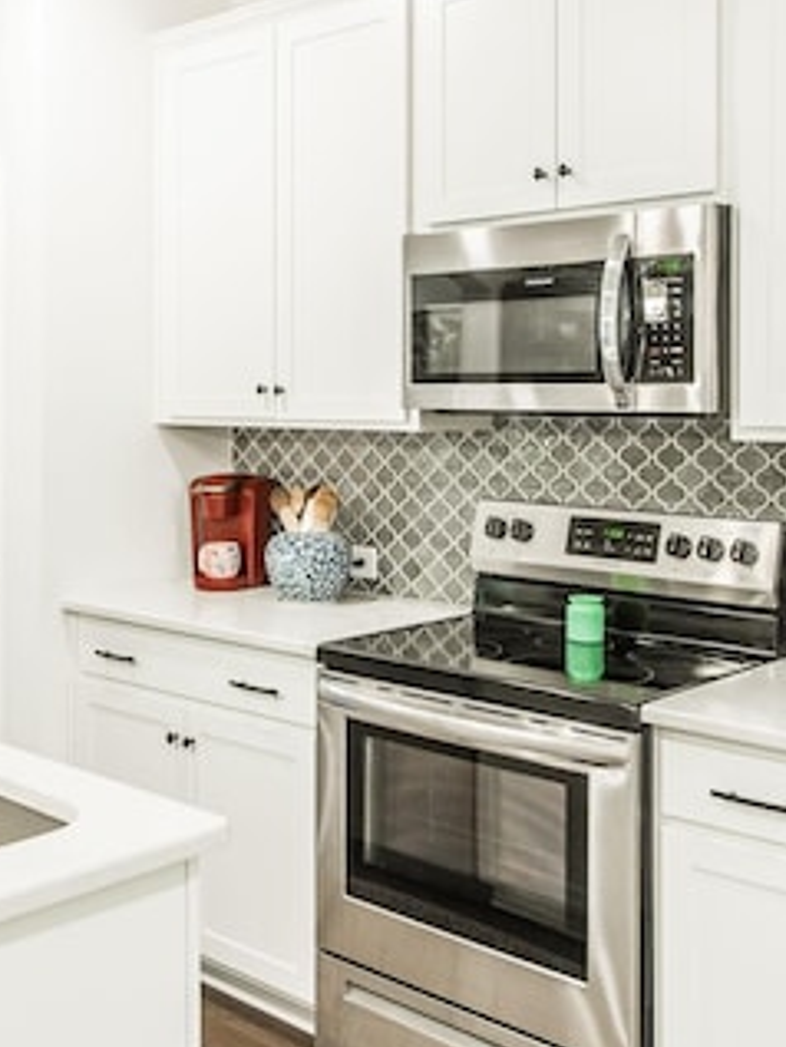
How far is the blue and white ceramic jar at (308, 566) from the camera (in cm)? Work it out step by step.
Edge pixels: (265, 566), (352, 566)
Physical size ≈ 22.2 cm
Apparent size = 352 - 265 = 87 px
Focal length ≈ 1320 px
Depth = focal length × physical size / apparent size = 1320 × 22.2 / 87 = 336.8 cm
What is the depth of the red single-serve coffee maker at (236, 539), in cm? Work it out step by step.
Edge pixels: (231, 472), (231, 591)
Physical size ≈ 32.8 cm
Apparent size = 591 - 472 = 119 px
Depth = focal length × physical size / apparent size = 1320 × 32.8 / 119 = 363.8 cm
